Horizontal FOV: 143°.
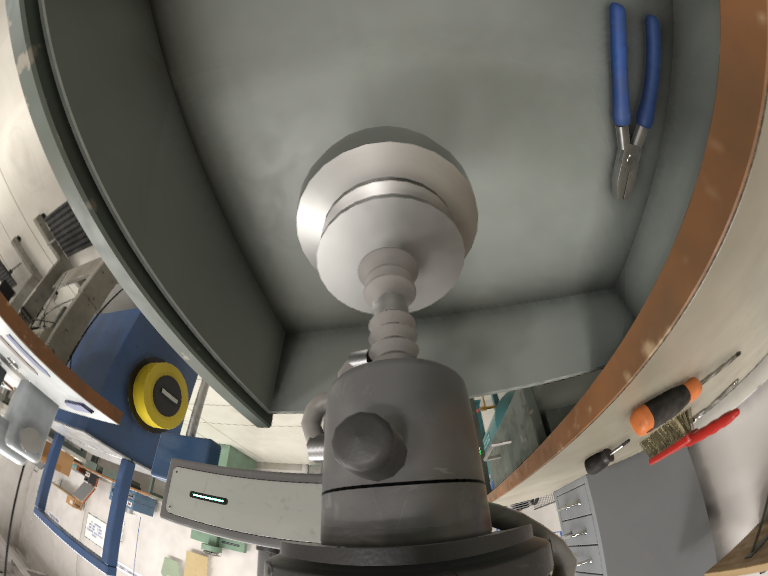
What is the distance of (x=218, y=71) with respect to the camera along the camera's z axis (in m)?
0.153

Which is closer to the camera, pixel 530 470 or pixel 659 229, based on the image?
pixel 659 229

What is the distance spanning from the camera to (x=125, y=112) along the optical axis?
113 mm

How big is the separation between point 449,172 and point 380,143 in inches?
1.22

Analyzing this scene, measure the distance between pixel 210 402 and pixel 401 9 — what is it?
2.615 metres

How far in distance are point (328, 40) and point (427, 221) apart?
0.148 meters

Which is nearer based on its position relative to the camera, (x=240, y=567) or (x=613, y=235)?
(x=613, y=235)

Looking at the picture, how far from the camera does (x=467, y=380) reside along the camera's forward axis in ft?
0.871

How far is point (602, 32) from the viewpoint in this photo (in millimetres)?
128

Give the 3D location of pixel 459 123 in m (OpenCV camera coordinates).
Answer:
(0.053, -0.116, 0.191)

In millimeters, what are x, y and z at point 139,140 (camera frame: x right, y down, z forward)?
(-149, -90, 129)

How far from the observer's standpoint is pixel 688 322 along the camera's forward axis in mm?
129

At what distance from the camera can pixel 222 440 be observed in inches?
108.07

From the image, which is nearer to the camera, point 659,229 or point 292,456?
point 659,229

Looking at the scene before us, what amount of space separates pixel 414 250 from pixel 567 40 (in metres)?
0.201

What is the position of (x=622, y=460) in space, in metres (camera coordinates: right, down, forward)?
(0.676, 0.489, 0.584)

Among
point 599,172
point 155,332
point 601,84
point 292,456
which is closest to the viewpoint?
point 601,84

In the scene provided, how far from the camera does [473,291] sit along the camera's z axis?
0.999 feet

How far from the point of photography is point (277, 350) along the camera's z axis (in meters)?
0.311

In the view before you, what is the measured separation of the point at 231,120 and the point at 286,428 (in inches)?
104.74

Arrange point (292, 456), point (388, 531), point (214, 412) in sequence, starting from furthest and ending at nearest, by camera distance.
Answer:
point (292, 456)
point (214, 412)
point (388, 531)

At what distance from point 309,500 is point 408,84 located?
342mm

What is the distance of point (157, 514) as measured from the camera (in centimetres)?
261.5
